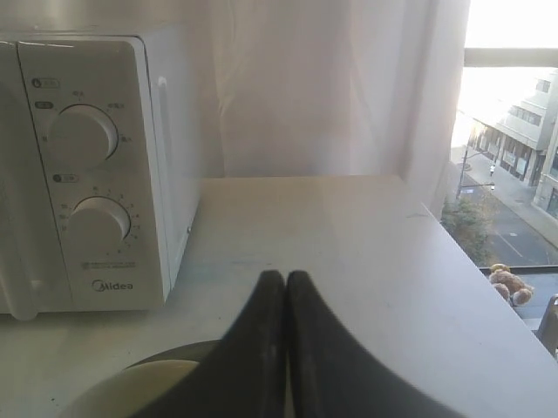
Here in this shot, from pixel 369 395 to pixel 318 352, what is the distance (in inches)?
0.58

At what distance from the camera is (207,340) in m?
0.357

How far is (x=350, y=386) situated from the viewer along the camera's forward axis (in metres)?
0.067

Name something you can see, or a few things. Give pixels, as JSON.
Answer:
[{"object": "pale curtain", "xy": [331, 86]}, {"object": "bowl", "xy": [131, 388]}]

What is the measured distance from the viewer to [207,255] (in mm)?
480

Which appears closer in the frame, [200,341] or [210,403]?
[210,403]

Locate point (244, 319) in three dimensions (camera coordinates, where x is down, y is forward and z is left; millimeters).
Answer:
(26, 89, 7)

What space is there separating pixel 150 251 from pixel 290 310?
26.6cm

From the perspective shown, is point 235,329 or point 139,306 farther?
point 139,306

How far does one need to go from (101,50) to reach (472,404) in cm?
34.7

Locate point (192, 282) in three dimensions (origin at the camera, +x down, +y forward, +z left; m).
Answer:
(0.091, 0.433, 0.086)

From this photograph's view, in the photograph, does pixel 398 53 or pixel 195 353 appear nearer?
pixel 195 353

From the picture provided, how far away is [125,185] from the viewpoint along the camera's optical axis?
31.3cm

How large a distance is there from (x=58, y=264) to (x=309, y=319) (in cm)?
30.7

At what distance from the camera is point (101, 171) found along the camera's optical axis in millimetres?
306

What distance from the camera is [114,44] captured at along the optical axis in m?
0.263

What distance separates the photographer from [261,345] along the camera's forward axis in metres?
0.080

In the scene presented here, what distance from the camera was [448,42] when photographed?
605 millimetres
